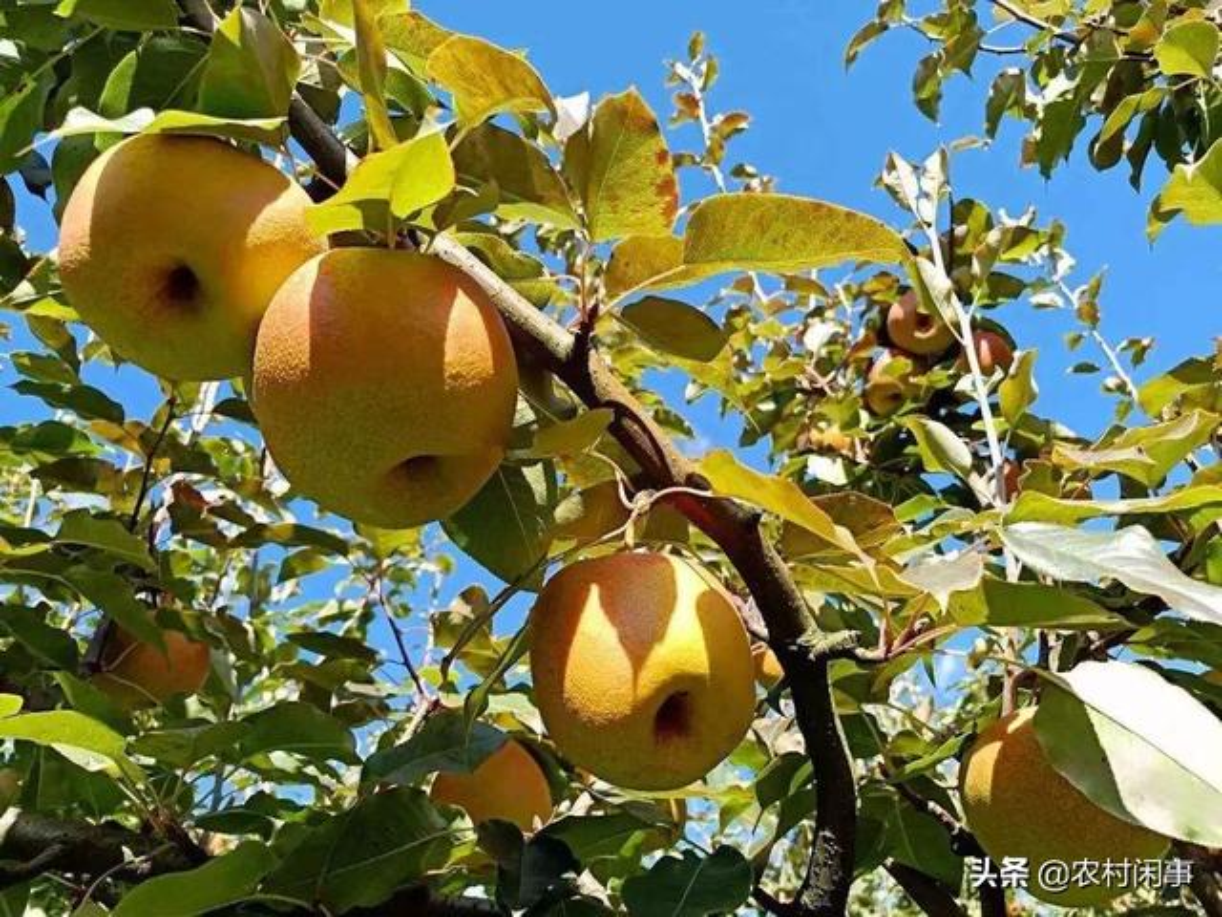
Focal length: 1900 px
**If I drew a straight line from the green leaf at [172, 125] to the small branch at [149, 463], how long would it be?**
around 501 millimetres

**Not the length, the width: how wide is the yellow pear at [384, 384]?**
around 85 millimetres

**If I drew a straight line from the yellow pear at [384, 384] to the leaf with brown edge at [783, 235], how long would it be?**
around 142 millimetres

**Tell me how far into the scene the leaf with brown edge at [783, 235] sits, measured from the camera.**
around 610 millimetres

